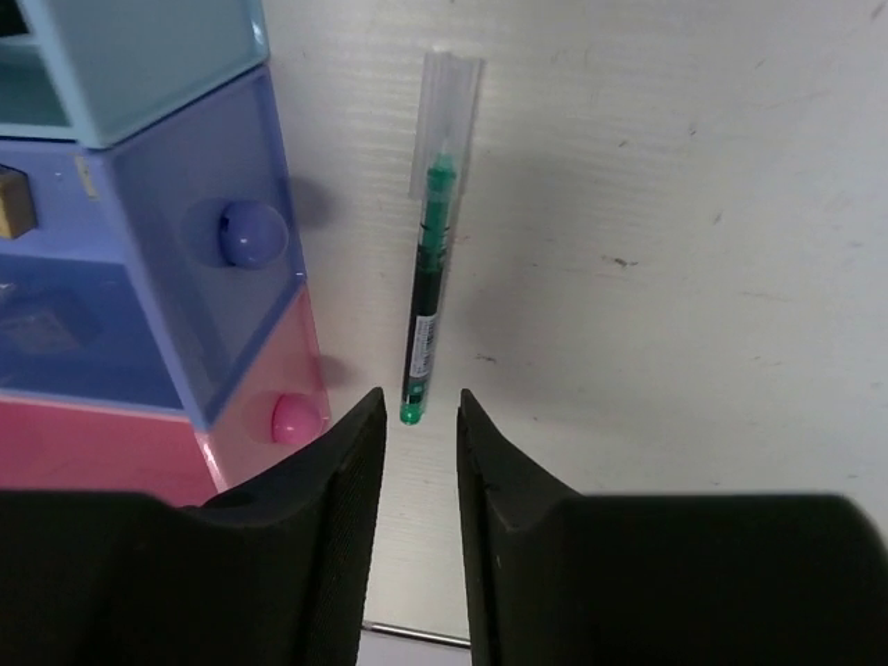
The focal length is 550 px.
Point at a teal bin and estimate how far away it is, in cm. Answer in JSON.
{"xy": [97, 70], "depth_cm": 9.3}
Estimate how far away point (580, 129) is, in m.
0.15
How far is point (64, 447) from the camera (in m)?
0.23
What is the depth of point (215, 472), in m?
0.15
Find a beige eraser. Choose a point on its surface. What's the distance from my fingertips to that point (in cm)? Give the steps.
Where the fingertips would meet: pixel (421, 401), depth ≈ 14.9 cm
Beige eraser: pixel (17, 207), depth ≈ 18.7 cm
Forward = object depth − fingertip depth = 18.7 − 14.9 = 3.8 cm
Right of the fingertips ≈ -14.3 cm
Down from the fingertips ≈ -6.3 cm
Distance = √(forward² + right² + down²) = √(3.8² + (-14.3)² + (-6.3)²) = 16.1 cm
